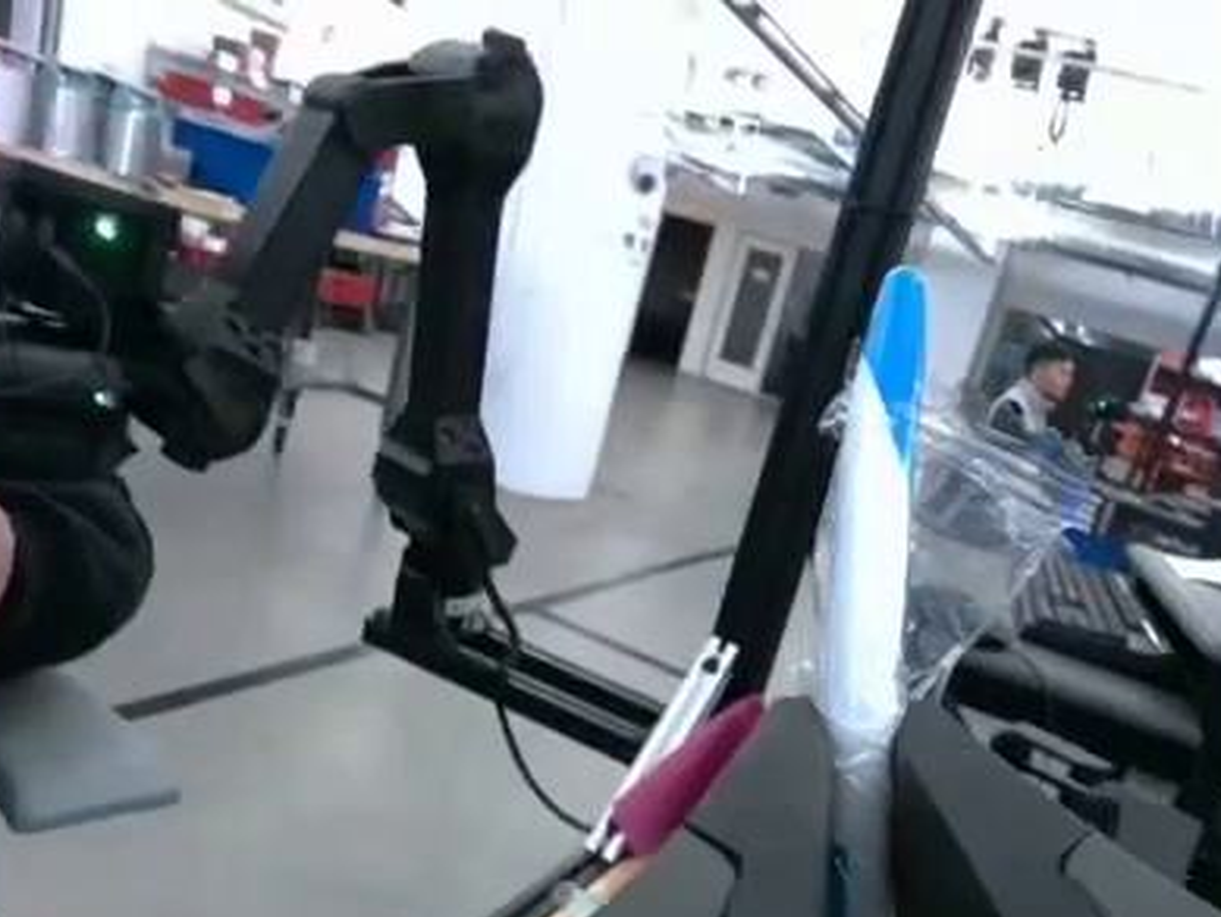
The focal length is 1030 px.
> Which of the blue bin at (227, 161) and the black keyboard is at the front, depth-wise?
The black keyboard
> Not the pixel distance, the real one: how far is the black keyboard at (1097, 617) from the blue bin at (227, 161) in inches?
~105.3 in
